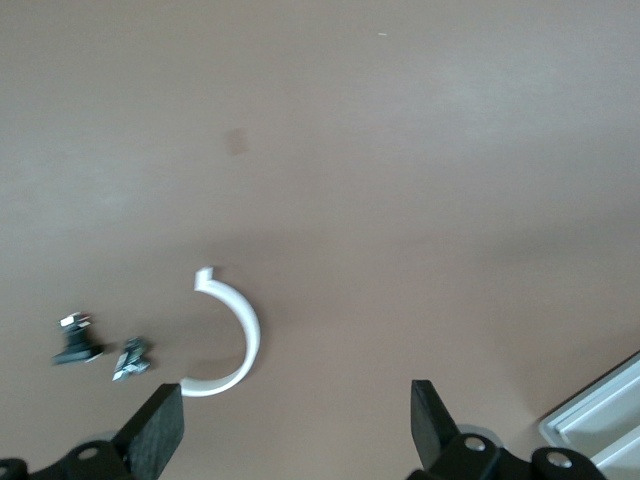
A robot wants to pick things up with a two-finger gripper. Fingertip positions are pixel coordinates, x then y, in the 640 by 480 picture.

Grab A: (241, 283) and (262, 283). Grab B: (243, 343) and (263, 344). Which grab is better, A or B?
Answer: B

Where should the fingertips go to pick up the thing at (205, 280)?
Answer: [[240, 337], [266, 342]]

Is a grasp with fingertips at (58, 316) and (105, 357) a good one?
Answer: Yes

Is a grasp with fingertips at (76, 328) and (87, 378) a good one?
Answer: No

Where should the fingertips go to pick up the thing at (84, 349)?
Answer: [[57, 334], [113, 350]]

